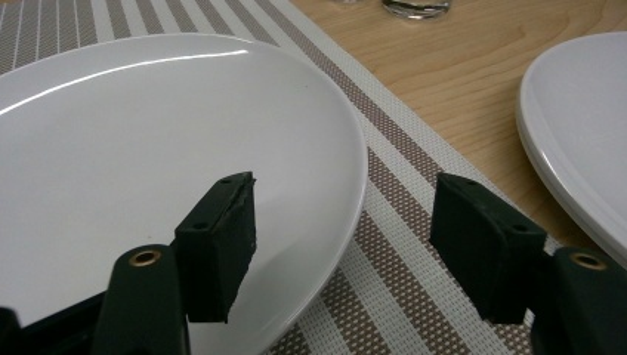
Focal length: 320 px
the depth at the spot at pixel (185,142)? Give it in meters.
Somewhere near 0.157 m.
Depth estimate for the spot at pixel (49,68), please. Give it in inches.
Close to 7.0 in.
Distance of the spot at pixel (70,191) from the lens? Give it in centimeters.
The spot at pixel (70,191) sits about 13.7 cm away.
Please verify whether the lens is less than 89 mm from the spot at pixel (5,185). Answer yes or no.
No
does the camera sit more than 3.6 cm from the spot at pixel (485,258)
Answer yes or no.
Yes
